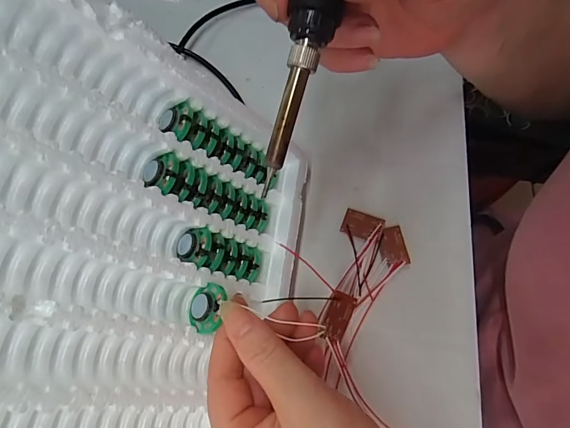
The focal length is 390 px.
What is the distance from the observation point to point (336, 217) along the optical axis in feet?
0.966

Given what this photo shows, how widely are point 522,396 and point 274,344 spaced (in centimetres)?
15.1

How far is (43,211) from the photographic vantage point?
18.2 centimetres

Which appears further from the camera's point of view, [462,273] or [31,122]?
[462,273]

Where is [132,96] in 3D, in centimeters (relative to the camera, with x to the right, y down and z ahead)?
(-8.8, -6.8, 22.0)

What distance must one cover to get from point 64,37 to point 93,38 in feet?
0.045

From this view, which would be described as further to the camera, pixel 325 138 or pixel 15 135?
pixel 325 138

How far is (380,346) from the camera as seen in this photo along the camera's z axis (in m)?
0.270

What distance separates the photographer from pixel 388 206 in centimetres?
30.0

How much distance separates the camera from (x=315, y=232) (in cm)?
29.5

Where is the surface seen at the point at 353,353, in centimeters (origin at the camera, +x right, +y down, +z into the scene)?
(4.6, 9.5, 26.8)

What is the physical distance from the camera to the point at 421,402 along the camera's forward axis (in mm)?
256

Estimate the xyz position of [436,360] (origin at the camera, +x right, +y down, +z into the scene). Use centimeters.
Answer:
(10.2, 9.8, 26.7)

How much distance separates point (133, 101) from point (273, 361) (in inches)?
6.39

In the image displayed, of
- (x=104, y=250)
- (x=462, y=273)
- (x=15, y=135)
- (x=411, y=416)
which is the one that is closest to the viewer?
(x=15, y=135)

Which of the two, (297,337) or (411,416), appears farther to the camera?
(411,416)

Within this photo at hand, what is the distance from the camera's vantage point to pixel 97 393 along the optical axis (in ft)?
0.570

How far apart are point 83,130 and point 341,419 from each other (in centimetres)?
18.4

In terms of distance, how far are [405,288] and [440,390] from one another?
6.8 centimetres

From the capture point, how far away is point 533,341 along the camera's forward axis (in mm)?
221

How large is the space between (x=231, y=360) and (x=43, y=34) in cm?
18.5

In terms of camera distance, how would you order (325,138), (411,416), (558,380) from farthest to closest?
(325,138), (411,416), (558,380)

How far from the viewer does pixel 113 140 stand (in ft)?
0.670
